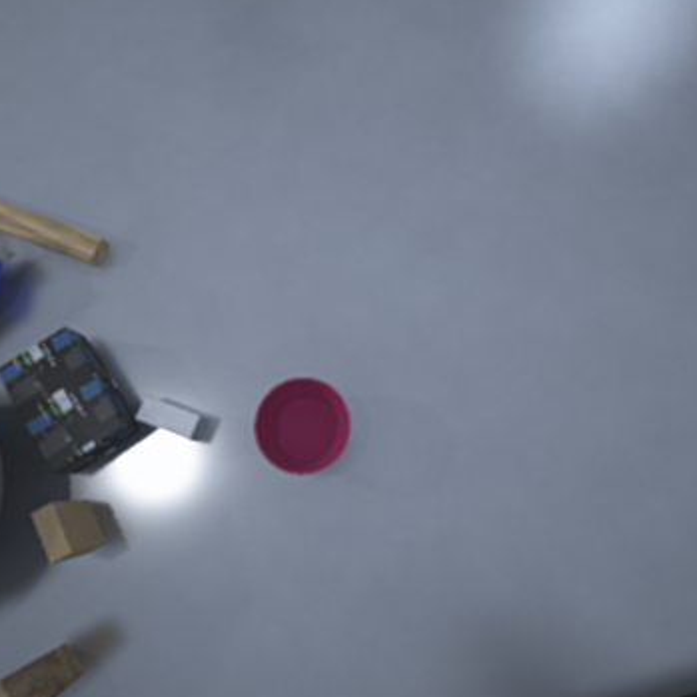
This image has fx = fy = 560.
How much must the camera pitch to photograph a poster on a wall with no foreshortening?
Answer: ~77 deg.
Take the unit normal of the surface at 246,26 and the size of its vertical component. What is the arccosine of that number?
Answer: ~0 deg.
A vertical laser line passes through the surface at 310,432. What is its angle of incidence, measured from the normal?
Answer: ~0 deg.
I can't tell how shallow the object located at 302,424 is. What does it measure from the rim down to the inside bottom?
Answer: ~32 mm.
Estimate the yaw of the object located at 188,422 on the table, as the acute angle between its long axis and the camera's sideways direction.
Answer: ~21 deg.
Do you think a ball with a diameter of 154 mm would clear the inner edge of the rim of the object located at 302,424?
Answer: No.
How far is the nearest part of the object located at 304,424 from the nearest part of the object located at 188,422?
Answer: ~48 mm.
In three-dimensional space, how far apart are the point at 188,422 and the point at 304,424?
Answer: ~99 mm.
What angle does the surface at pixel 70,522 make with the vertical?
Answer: ~1 deg.
